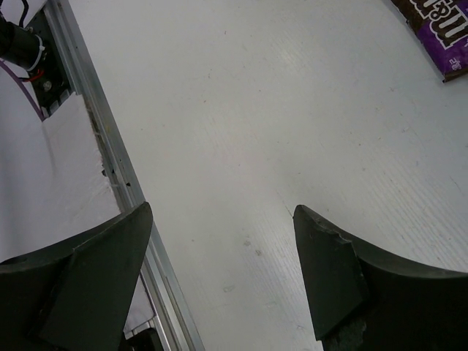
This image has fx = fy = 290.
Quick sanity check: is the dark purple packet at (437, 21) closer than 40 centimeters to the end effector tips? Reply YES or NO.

YES

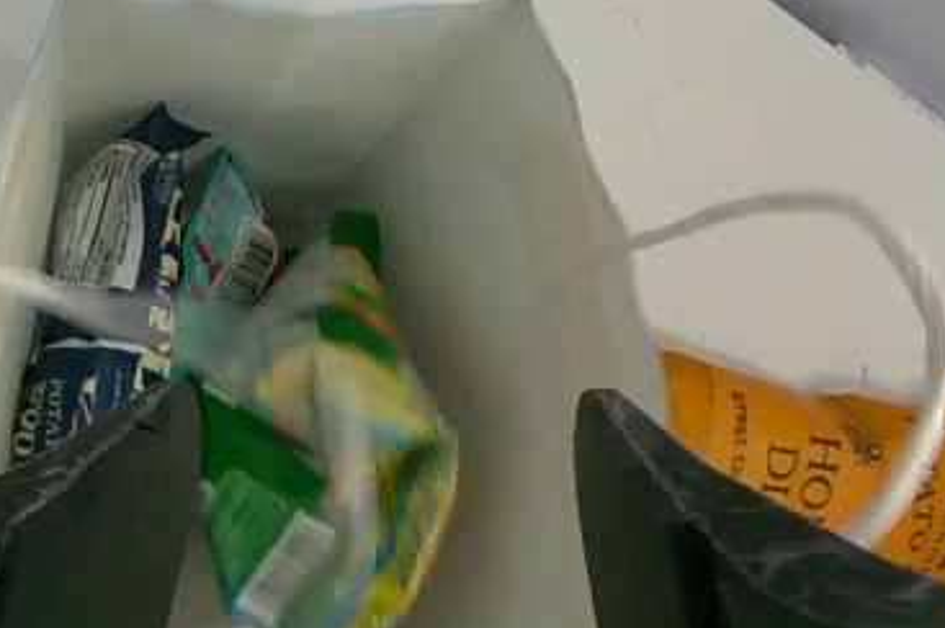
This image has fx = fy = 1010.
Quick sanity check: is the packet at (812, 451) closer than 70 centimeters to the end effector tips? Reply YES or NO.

YES

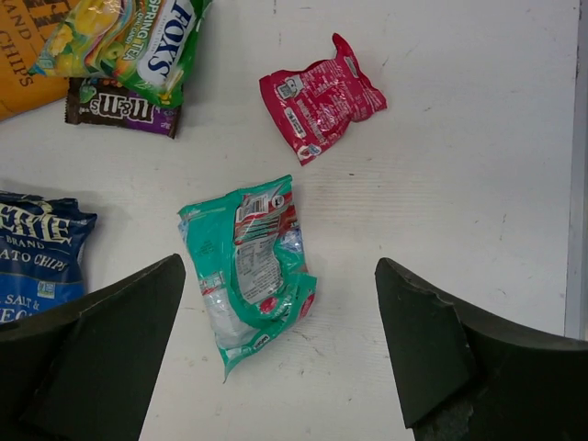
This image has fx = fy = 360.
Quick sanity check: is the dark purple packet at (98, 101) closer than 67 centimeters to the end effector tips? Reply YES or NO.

YES

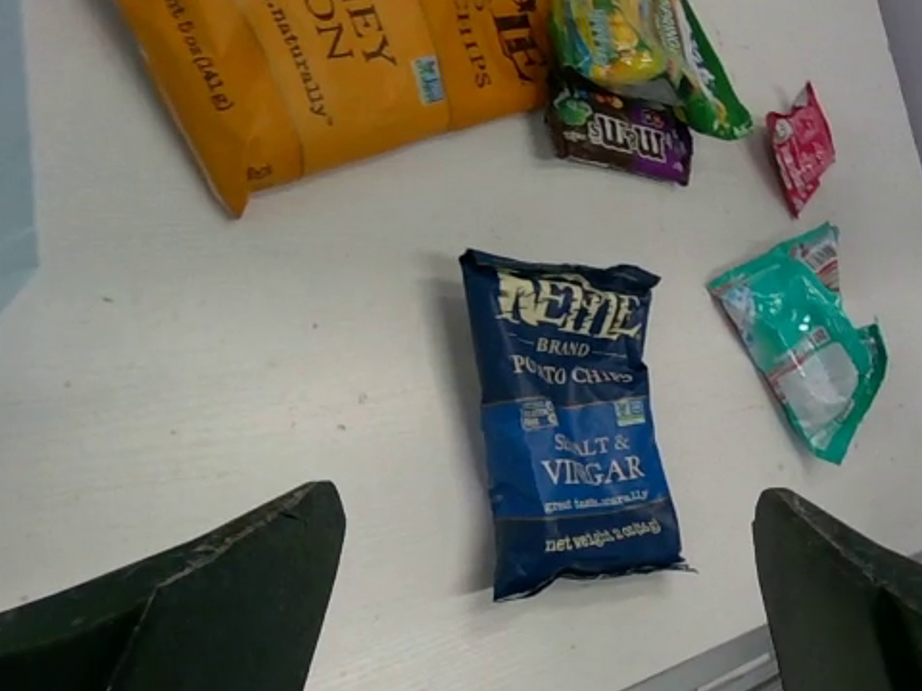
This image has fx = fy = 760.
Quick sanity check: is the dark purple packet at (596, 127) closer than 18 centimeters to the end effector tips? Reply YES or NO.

NO

